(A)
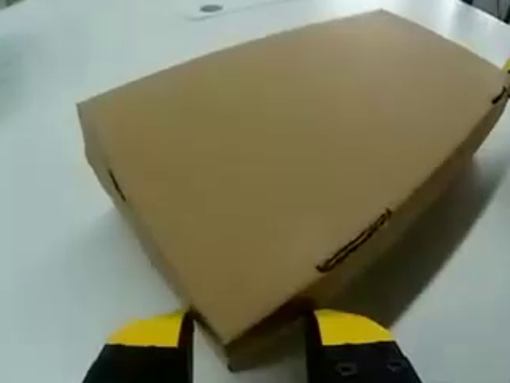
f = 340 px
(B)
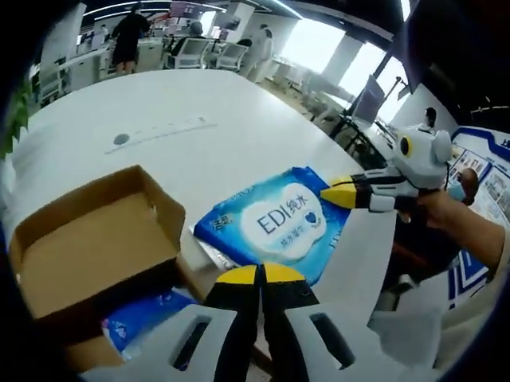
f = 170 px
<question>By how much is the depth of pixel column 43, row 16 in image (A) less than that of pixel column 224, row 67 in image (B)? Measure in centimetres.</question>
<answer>180.5</answer>
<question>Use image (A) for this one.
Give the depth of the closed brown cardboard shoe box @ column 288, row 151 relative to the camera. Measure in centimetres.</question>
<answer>13.7</answer>
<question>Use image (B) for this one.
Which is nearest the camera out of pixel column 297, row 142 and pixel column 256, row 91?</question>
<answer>pixel column 297, row 142</answer>
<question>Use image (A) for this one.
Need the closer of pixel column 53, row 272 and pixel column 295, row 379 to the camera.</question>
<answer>pixel column 295, row 379</answer>
